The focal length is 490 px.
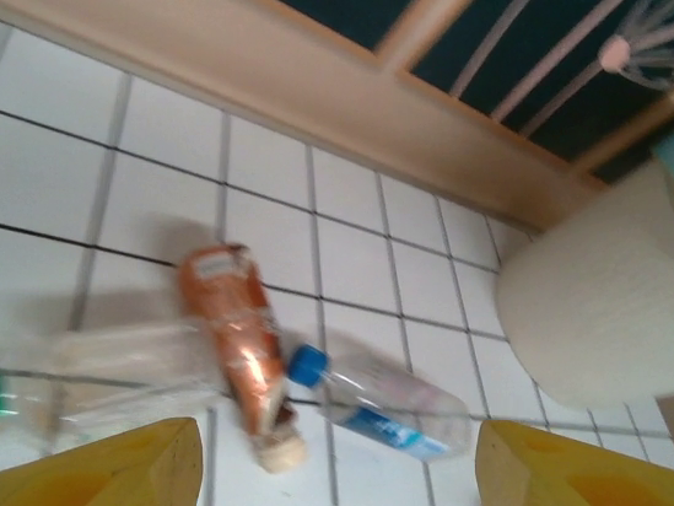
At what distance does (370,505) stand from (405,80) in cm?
43.3

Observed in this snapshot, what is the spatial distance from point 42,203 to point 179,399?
0.580 feet

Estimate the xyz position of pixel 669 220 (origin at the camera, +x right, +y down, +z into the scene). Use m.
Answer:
(0.298, -0.029, 0.435)

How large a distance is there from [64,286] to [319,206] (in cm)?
26.5

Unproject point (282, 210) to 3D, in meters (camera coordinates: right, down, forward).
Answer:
(-0.054, -0.042, 0.487)

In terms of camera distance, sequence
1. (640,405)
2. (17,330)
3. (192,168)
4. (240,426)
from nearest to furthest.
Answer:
(17,330) < (240,426) < (192,168) < (640,405)

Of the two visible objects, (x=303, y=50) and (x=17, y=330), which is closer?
(x=17, y=330)

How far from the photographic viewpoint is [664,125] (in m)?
0.646

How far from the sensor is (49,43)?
0.429 meters

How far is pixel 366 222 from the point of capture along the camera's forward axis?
0.551 metres

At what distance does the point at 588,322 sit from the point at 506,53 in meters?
0.302

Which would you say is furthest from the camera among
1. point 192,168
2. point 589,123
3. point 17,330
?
point 589,123

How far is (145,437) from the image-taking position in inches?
3.17

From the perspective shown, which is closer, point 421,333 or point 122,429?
point 122,429

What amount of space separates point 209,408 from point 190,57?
0.353 meters

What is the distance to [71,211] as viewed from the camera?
362 mm

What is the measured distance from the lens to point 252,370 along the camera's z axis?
1.081 ft

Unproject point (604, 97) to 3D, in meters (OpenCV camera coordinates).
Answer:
(0.327, -0.189, 0.597)

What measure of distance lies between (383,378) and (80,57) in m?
0.404

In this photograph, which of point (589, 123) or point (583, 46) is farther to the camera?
point (589, 123)

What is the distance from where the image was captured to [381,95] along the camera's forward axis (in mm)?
566

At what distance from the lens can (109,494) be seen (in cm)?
6.3

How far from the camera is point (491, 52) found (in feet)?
1.743
